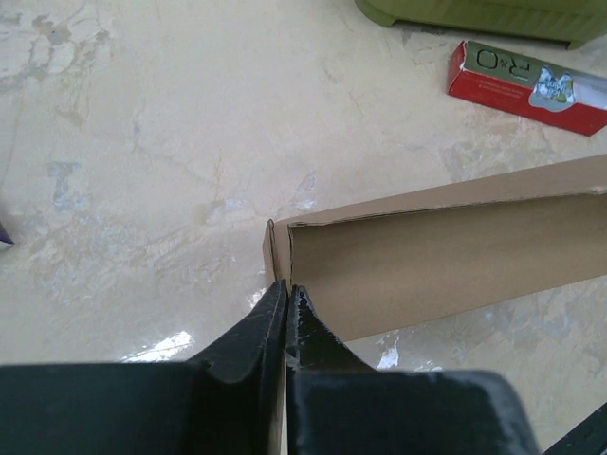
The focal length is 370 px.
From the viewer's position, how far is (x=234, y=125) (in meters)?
0.398

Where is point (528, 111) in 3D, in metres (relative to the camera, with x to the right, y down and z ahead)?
(0.257, -0.140, 0.429)

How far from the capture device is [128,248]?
34.8 centimetres

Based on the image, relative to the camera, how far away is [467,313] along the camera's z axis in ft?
1.188

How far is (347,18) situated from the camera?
45.8 cm

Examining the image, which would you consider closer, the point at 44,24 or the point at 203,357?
the point at 203,357

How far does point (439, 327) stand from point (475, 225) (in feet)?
0.685

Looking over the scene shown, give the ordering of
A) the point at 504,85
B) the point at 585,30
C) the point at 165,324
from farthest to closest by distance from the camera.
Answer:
the point at 585,30 → the point at 504,85 → the point at 165,324

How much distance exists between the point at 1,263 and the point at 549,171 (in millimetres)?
434

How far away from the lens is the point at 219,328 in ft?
1.100

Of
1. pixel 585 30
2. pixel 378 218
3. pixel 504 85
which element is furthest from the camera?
pixel 585 30

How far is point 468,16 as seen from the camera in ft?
1.407

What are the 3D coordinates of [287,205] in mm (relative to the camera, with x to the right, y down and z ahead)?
(-22, -26, 377)

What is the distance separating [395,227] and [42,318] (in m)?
0.324

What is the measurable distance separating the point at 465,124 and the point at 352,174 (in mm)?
154

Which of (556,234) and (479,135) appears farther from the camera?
(479,135)

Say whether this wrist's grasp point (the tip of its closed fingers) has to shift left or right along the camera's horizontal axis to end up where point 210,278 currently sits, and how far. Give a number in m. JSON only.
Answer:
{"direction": "left", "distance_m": 0.085}

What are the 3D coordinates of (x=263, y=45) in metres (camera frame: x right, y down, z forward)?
(-0.055, -0.219, 0.434)

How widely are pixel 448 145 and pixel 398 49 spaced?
138 mm

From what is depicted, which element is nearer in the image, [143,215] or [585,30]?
[143,215]

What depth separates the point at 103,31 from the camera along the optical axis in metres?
0.417

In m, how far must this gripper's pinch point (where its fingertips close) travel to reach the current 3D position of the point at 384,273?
0.047

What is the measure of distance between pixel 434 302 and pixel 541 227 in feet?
0.217

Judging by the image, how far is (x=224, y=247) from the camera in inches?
14.07

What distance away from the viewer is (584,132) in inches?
17.17

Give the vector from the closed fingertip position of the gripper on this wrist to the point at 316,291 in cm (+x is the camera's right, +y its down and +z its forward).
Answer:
(1.1, 0.3, 1.6)

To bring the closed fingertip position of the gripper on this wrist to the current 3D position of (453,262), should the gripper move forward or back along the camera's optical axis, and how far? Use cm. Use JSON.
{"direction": "forward", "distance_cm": 2.5}
